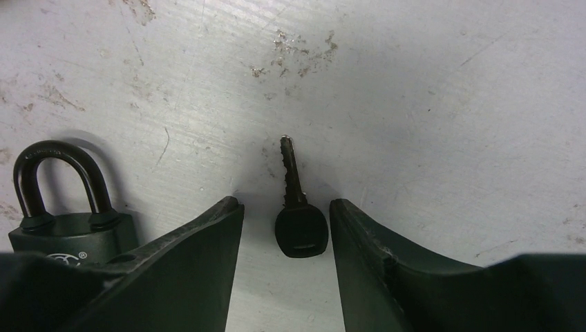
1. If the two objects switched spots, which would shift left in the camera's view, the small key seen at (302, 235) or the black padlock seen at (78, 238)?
The small key.
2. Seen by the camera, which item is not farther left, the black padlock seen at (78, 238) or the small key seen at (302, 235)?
The small key.
